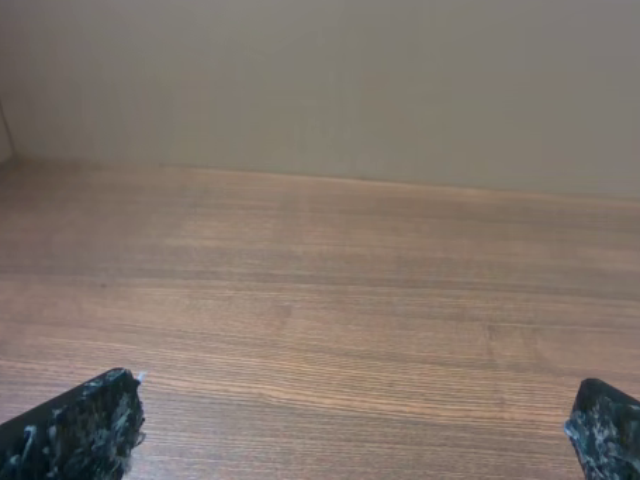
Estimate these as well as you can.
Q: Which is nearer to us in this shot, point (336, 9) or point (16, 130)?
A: point (336, 9)
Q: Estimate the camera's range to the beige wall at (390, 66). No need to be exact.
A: 544 millimetres
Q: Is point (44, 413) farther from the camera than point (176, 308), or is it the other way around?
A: point (176, 308)
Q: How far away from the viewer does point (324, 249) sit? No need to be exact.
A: 469 millimetres
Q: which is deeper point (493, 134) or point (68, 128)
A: point (68, 128)
